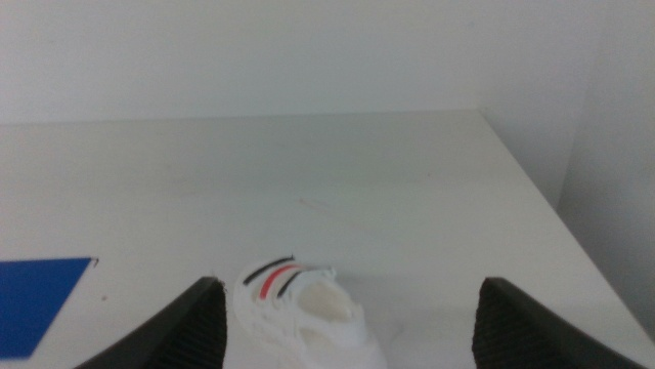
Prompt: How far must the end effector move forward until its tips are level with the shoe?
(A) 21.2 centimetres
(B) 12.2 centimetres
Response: B

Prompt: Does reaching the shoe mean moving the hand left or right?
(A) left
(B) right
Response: A

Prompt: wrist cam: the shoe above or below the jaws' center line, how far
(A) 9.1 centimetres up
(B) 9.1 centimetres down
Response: B

